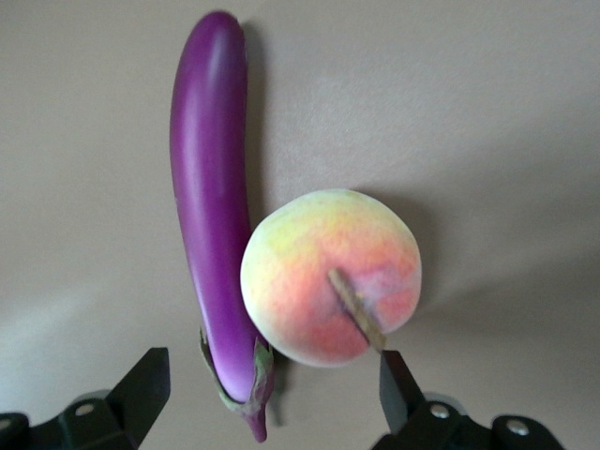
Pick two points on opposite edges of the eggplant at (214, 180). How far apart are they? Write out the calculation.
Real span ≈ 21.8 cm
Edge pixels: (200, 18), (235, 411)
Apparent span = √((235 − 200)² + (411 − 18)²) = 395 px
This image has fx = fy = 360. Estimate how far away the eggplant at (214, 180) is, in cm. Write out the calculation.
Depth = focal length × real span / apparent span = 360 × 21.8 / 395 = 19.9 cm
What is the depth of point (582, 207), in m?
0.165
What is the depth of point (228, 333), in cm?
19.8
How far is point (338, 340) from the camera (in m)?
0.156
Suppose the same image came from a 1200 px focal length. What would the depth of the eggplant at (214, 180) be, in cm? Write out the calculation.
Depth = focal length × real span / apparent span = 1200 × 21.8 / 395 = 66.2 cm
